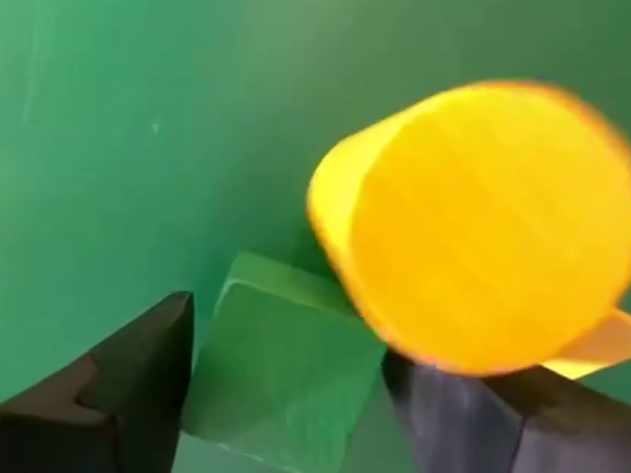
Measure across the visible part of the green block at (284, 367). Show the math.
Real size ≈ 3.0 cm
Opposite edges: (205, 337), (367, 399)
Size in pixels = √((367 - 205)² + (399 - 337)²) = 173 px
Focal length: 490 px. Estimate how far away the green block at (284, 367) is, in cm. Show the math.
Depth = focal length · real size / size in pixels = 490 · 3.0 / 173 = 8.5 cm
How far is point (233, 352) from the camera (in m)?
0.08
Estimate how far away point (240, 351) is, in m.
0.08
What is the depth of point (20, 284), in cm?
11.6
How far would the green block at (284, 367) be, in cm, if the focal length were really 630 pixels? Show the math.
Depth = focal length · real size / size in pixels = 630 · 3.0 / 173 = 10.9 cm
